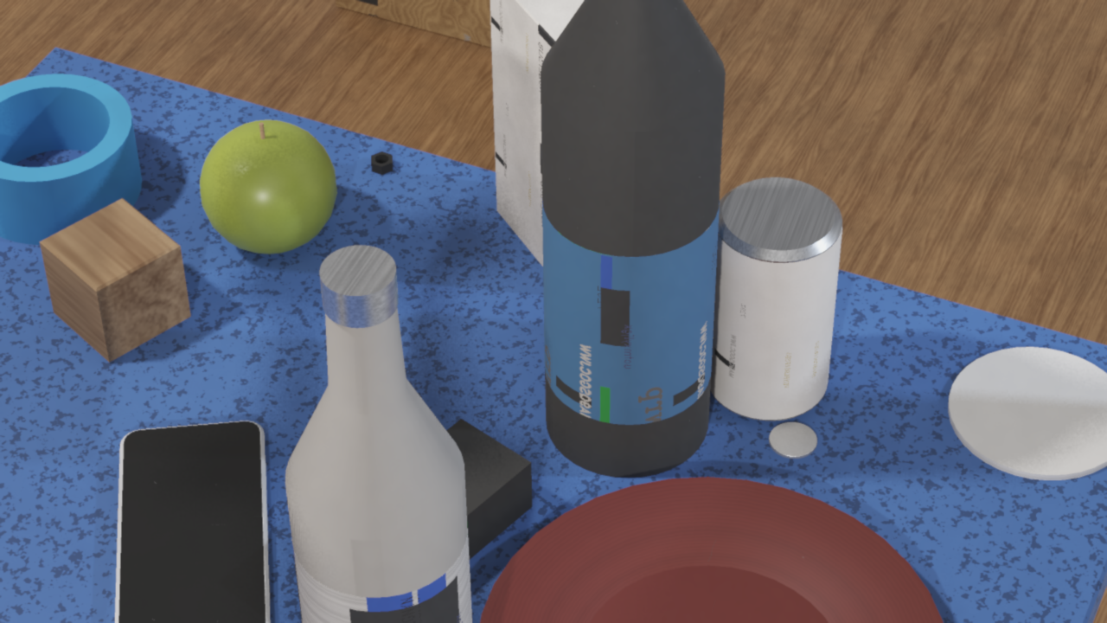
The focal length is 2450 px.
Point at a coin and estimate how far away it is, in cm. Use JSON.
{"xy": [793, 440], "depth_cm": 130.5}
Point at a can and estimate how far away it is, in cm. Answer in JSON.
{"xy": [774, 298], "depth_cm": 125.3}
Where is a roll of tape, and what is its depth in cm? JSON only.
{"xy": [63, 126], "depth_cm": 148.3}
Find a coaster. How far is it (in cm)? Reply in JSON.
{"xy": [1033, 413], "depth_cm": 131.6}
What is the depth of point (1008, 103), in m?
2.842
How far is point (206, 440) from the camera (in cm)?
130.0
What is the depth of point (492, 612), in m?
1.199
